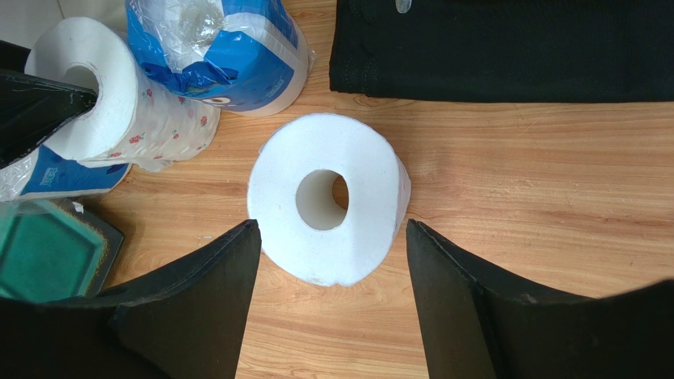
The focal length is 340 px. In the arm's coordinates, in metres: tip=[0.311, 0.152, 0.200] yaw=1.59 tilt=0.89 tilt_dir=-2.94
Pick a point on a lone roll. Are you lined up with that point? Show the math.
Lone roll: at (324, 142)
Spot straight below the gripper: (356, 214)
Error right in the image ~ -0.020 m
Error up in the image ~ 0.045 m
Image right, in the arm's axes = (cos(yaw), sin(yaw)) = (cos(1.59), sin(1.59)) = (-0.019, 1.000)
Image up, in the arm's axes = (-sin(yaw), cos(yaw)) = (-1.000, -0.019)
Move = error right * image right + error up * image up = -0.020 * (-0.019, 1.000) + 0.045 * (-1.000, -0.019) = (-0.045, -0.021) m
New position = tip + move = (0.311, 0.152) + (-0.045, -0.021) = (0.266, 0.131) m
Length of the move = sqrt((-0.045)**2 + (-0.021)**2) = 0.050 m
Lined up (within 0.02 m)? 0.050 >= 0.02, so no
